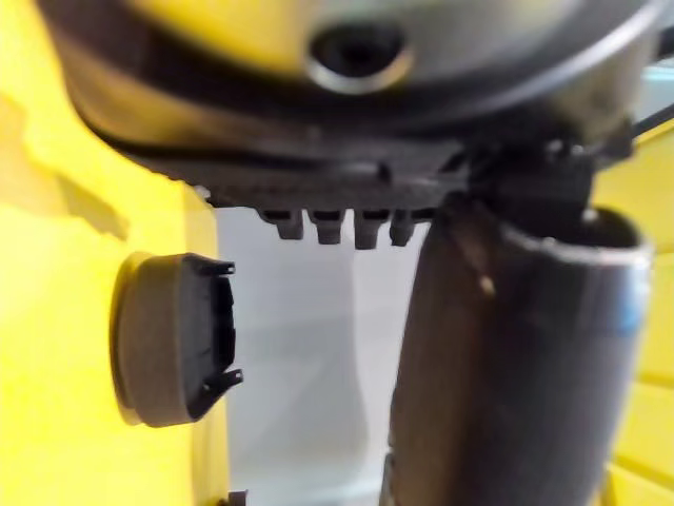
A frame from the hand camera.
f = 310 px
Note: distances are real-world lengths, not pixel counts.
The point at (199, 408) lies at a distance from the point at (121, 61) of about 0.260 m.
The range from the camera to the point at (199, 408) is 0.246 m.
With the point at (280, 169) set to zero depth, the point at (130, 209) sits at 0.192 m.
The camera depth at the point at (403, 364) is 0.071 m.
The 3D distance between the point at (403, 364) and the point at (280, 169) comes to 0.048 m.
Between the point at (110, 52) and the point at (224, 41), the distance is 0.016 m.
